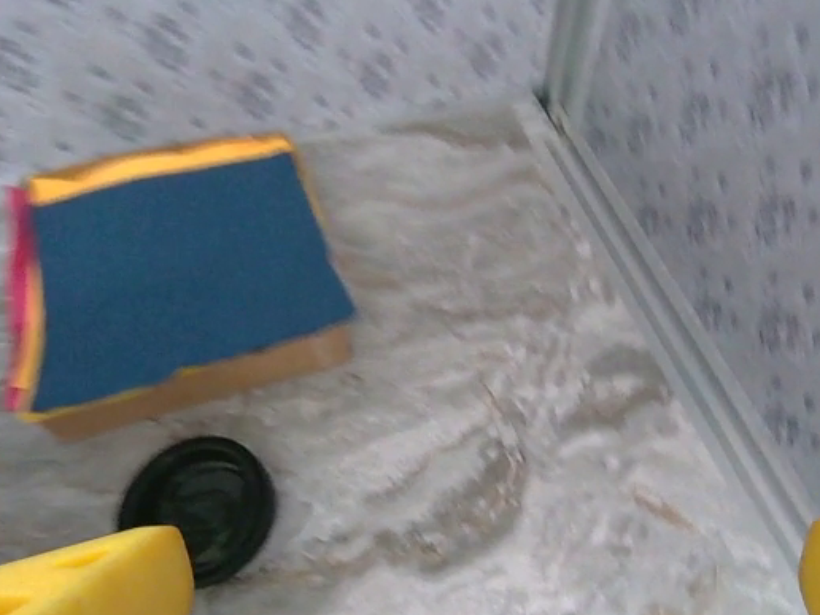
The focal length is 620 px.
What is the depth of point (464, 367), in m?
0.479
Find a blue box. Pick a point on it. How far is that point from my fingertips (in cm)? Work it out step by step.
Where the fingertips would meet: at (497, 553), depth ~ 9.3 cm
Blue box: at (172, 270), depth ~ 44.2 cm
Forward = object depth - fingertip depth = 44.2 - 9.3 = 34.9 cm
Right of the fingertips ~ -22.9 cm
Down from the fingertips ~ -7.0 cm
Straight-line distance = sqrt(forward**2 + right**2 + down**2) = sqrt(34.9**2 + (-22.9)**2 + (-7.0)**2) = 42.3 cm
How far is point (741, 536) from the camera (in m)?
0.424
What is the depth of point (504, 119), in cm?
64.0
